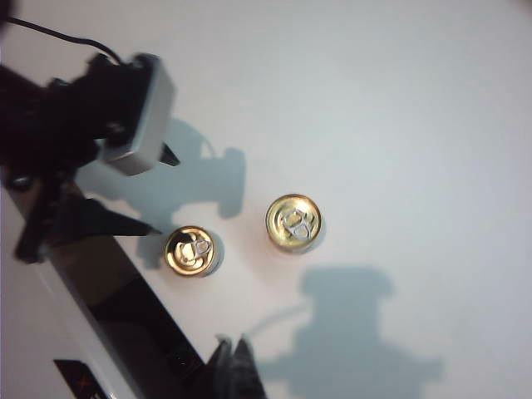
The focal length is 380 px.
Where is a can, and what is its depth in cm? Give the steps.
Pixel: (293, 216)
Edges: (293, 194), (293, 251)
Size in pixels = 251 - 194 = 57 px
Real size ≈ 5.4 cm
Distance = focal length · real size / size in pixels = 380 · 5.4 / 57 = 36.0 cm
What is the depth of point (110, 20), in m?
0.502
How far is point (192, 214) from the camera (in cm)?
43.9
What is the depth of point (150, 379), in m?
0.403
